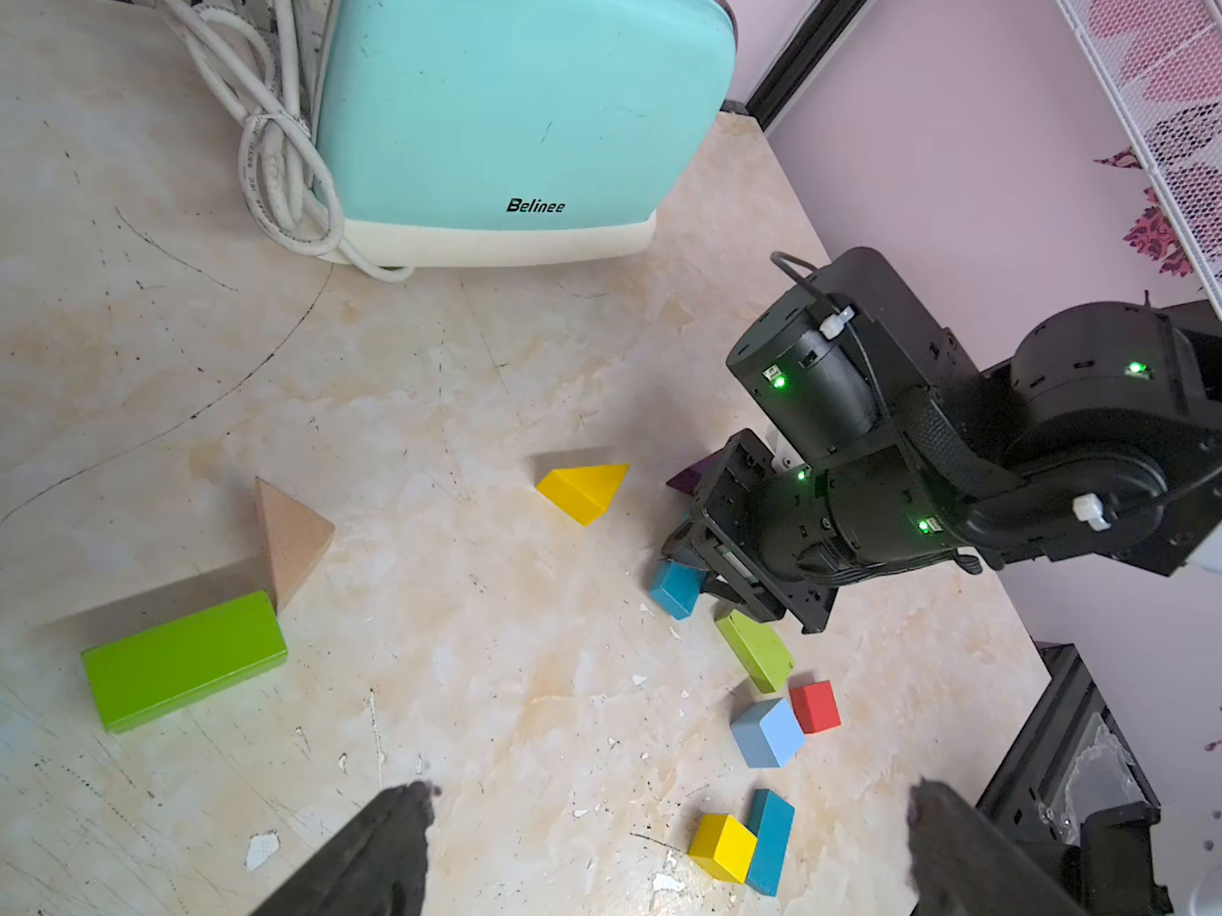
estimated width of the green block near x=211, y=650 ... 1.2 inches
